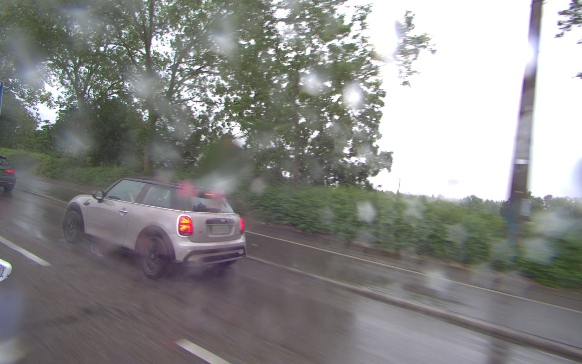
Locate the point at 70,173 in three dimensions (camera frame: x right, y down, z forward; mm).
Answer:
(-14235, -1026, 19203)

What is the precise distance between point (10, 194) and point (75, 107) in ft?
61.4

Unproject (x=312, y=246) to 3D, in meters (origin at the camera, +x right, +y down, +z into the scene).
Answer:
(0.57, 1.51, 8.38)

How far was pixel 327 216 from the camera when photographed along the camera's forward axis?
33.5 ft

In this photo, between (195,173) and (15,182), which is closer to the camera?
(15,182)

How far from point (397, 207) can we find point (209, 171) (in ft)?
34.1

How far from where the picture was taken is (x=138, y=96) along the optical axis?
20402 millimetres

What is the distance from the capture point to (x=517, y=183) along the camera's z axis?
7892 millimetres

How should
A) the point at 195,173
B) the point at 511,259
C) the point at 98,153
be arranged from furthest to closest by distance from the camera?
the point at 98,153
the point at 195,173
the point at 511,259

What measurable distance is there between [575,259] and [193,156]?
1547cm

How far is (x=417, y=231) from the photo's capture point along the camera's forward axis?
855 cm

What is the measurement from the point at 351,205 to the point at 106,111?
66.0ft

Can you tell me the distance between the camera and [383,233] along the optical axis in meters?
9.09

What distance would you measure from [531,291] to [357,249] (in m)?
4.12

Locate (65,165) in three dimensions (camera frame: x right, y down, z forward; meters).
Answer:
(-15.51, -1.60, 20.49)

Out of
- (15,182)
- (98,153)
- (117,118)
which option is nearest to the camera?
(15,182)

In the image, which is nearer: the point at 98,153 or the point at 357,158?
the point at 357,158

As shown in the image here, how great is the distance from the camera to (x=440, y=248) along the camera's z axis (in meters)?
8.22

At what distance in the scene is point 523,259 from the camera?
24.4 ft

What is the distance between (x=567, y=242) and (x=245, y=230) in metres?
8.24

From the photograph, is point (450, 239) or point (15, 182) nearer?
point (450, 239)

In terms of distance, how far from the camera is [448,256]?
8.26 m

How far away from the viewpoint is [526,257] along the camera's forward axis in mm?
7434
